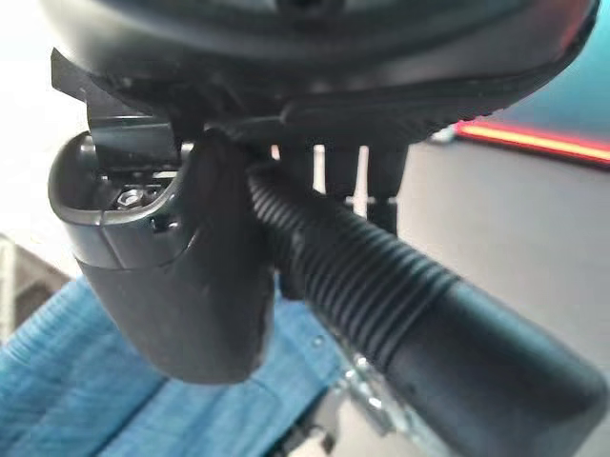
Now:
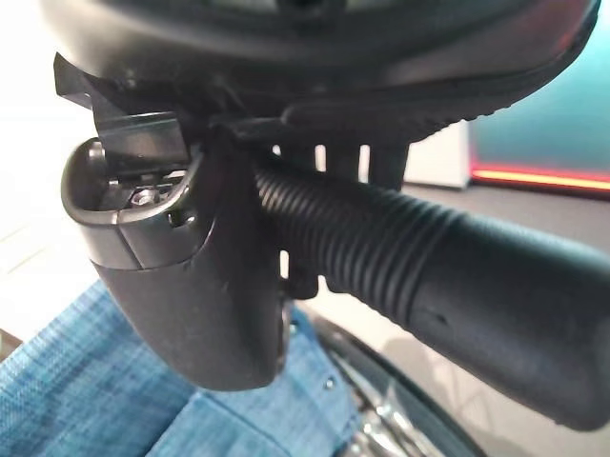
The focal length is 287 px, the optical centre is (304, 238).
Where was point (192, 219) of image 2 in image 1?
moved
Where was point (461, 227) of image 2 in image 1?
on the gripper
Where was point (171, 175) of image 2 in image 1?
moved
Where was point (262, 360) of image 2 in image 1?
on the gripper
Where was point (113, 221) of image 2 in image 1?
moved
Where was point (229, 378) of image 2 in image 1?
on the gripper
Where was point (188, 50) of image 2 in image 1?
on the gripper
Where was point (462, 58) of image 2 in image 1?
on the gripper
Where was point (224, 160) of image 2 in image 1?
on the gripper
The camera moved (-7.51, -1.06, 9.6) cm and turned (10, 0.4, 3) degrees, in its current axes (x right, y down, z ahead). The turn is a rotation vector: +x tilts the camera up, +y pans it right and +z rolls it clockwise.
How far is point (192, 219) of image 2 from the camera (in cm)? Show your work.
Same point in image 1: it moved, so can't triangulate
Depth by eye ~ 6.0 cm
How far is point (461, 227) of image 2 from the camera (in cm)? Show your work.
Same point in image 1: it moves with the camera, so can't triangulate
Depth by eye ~ 6.3 cm
